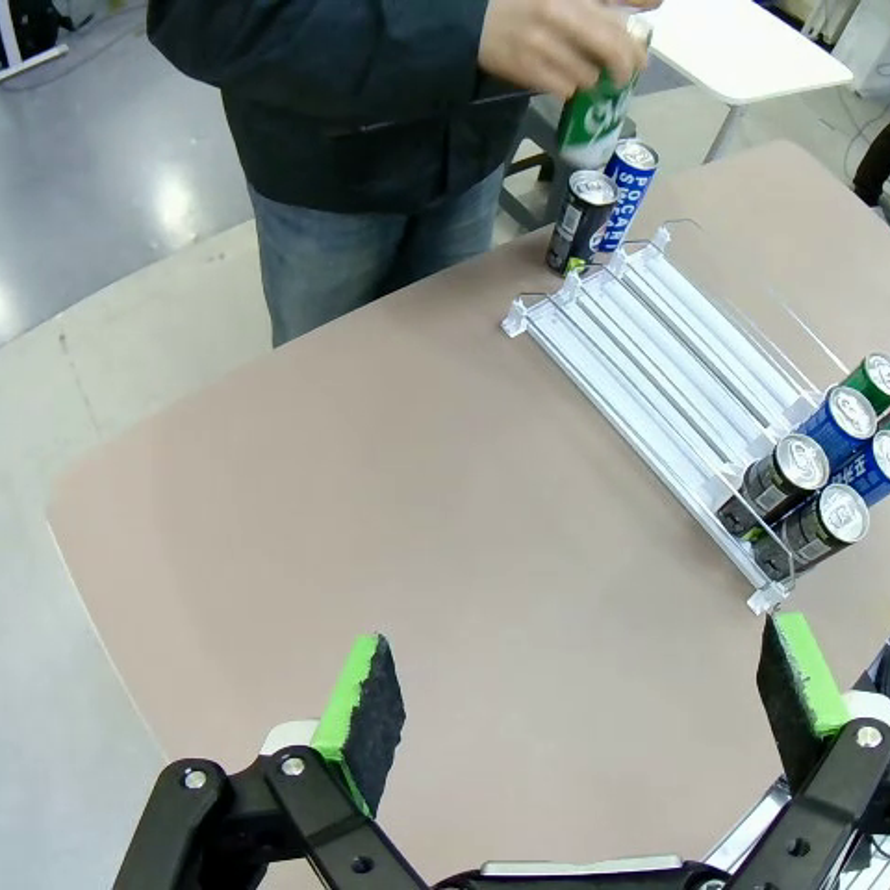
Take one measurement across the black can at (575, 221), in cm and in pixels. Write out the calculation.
Real size ≈ 5.1 cm
Opposite edges: (559, 216), (605, 231)
Size in pixels = sqrt((605 - 559)^2 + (231 - 216)^2) = 48 px
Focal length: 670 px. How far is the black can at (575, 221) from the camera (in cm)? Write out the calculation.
Distance = focal length * real size / size in pixels = 670 * 5.1 / 48 = 71.2 cm
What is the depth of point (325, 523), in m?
0.54
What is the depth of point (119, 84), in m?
1.97
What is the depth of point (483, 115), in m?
0.64
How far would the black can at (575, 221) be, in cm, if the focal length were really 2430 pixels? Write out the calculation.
Distance = focal length * real size / size in pixels = 2430 * 5.1 / 48 = 258.2 cm
